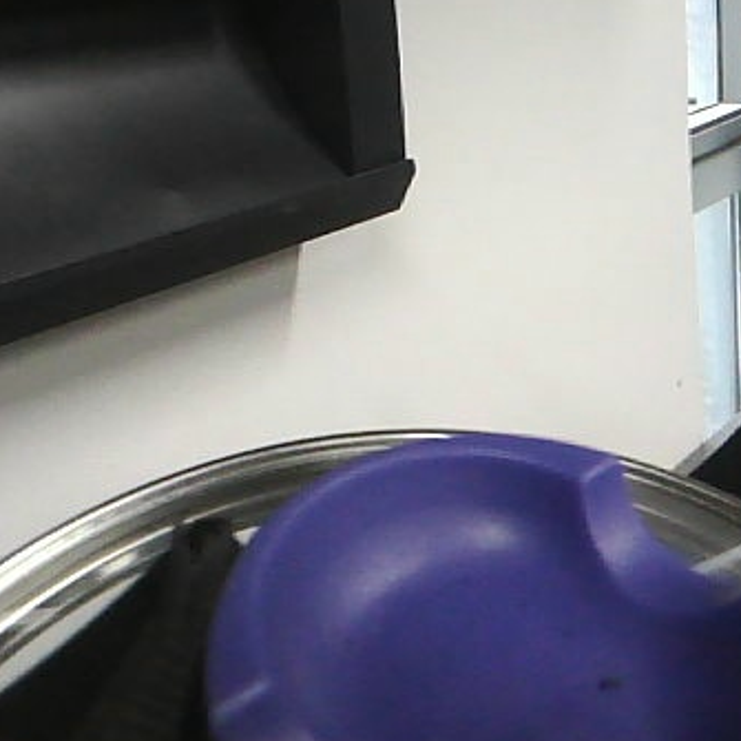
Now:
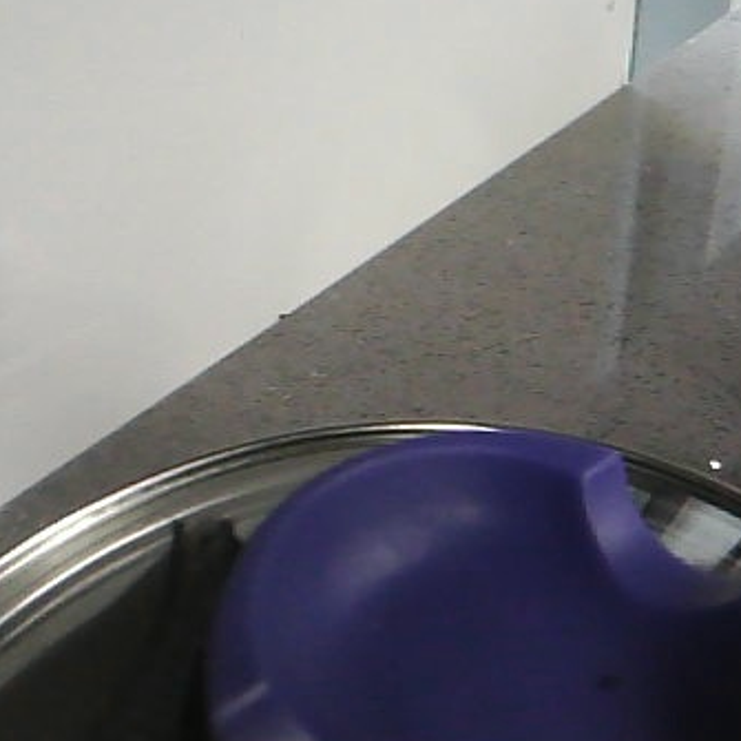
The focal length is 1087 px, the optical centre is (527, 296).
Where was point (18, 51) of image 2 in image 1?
hidden
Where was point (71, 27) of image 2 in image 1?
hidden
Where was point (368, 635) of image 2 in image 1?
moved
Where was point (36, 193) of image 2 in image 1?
hidden
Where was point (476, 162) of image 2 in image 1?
hidden
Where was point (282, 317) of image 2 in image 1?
hidden
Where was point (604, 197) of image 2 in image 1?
hidden
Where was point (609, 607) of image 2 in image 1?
moved
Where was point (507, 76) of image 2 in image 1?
hidden
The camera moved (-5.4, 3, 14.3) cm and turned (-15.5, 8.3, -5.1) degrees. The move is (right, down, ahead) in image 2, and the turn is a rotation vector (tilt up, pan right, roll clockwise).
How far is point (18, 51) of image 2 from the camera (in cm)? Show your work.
Same point in image 1: hidden, so can't triangulate
Depth ~ 34.1 cm
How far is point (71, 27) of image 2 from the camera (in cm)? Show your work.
Same point in image 1: hidden, so can't triangulate
Depth ~ 35.5 cm
